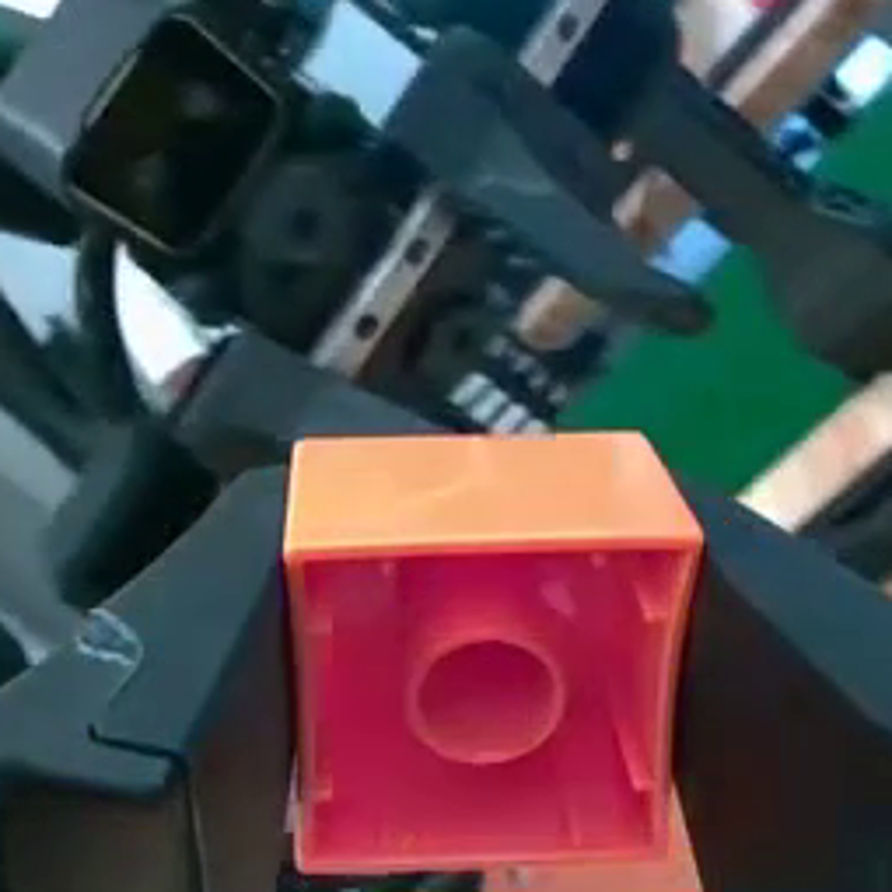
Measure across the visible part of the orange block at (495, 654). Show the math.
True size ≈ 3.4 cm
Edges: (489, 437), (501, 860)
Size in pixels = √((501 - 489)² + (860 - 437)²) = 423 px
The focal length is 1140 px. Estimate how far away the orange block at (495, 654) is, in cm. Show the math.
Distance from the camera = focal length × true size / size in pixels = 1140 × 3.4 / 423 = 9.2 cm
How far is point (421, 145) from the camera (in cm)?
23.7
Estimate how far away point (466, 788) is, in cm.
9.0
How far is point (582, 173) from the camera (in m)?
0.247
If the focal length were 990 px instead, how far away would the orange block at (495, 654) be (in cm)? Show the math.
Distance from the camera = focal length × true size / size in pixels = 990 × 3.4 / 423 = 8.0 cm
